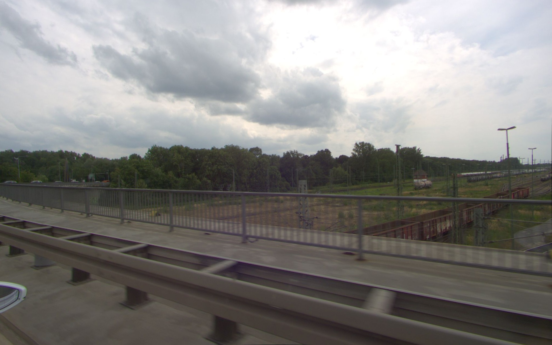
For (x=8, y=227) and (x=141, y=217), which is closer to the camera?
(x=8, y=227)

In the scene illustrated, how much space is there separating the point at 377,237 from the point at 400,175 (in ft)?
91.4

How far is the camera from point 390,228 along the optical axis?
36.3 meters

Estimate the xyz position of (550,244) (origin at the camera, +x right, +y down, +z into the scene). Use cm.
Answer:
(3471, 813, 3570)

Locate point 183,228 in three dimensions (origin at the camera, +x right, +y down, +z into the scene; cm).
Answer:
(-236, 124, 717)

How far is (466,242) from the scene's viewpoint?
34.3 m

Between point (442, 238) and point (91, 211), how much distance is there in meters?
44.4

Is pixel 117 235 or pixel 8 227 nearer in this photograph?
pixel 8 227

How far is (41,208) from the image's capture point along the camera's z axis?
12092 millimetres

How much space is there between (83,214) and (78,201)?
712mm

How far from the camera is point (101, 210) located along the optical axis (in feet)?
30.6

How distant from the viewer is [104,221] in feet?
27.6

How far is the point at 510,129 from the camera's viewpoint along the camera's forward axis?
2166cm

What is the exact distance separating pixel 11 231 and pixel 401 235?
33.7m

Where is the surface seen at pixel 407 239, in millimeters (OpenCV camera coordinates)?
(15416, 7007, 33117)

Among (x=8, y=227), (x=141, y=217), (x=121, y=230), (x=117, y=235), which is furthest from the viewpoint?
(x=141, y=217)

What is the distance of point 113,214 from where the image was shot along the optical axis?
9.70 m

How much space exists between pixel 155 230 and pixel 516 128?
2605 cm

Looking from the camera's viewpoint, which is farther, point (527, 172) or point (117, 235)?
point (527, 172)

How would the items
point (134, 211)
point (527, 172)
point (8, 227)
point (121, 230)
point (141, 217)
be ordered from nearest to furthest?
1. point (8, 227)
2. point (121, 230)
3. point (134, 211)
4. point (141, 217)
5. point (527, 172)

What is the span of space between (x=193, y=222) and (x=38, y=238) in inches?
159

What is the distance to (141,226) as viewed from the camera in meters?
7.61

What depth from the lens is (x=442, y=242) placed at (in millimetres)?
37906
